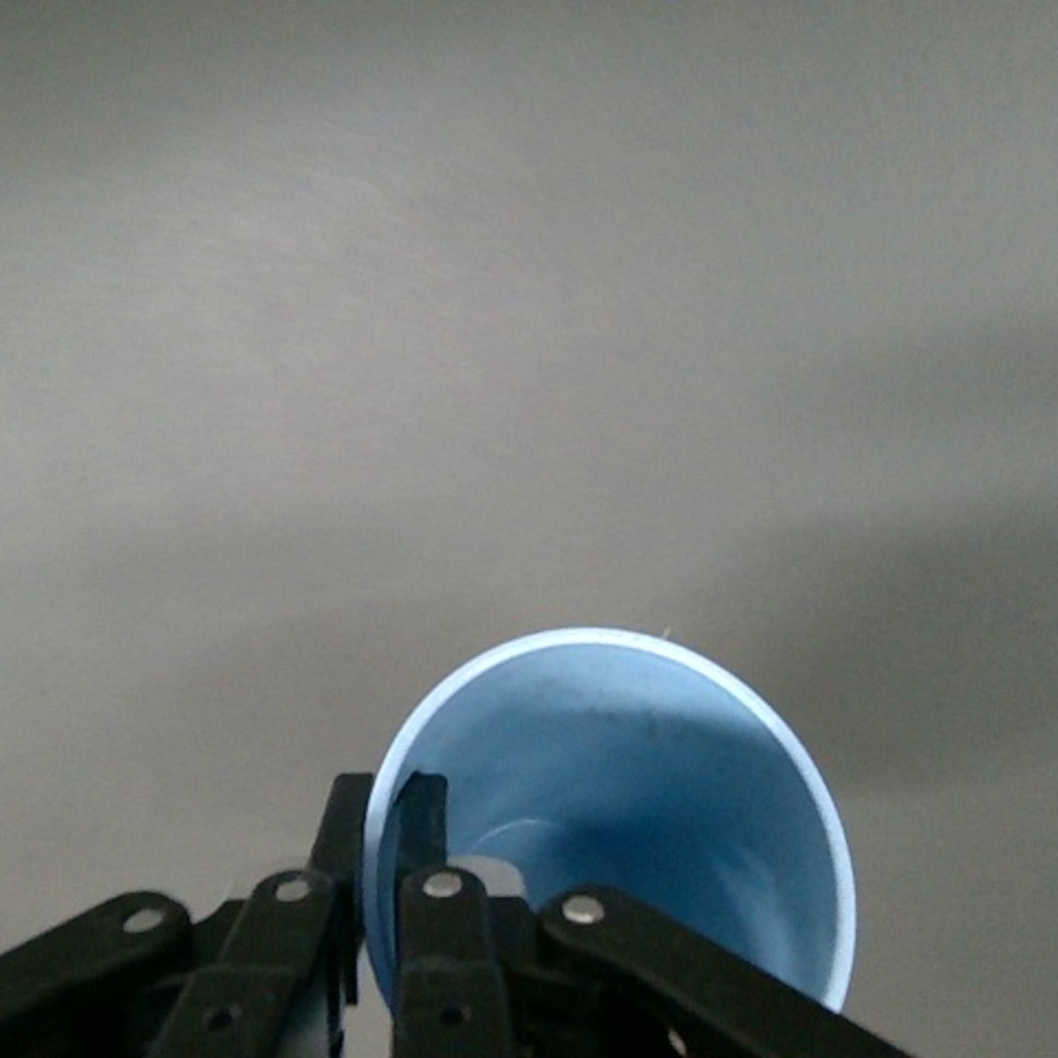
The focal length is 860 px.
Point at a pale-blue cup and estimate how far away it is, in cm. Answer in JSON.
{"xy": [602, 754], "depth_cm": 19.4}
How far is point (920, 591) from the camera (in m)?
0.30
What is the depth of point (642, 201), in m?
0.29
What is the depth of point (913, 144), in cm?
26.1
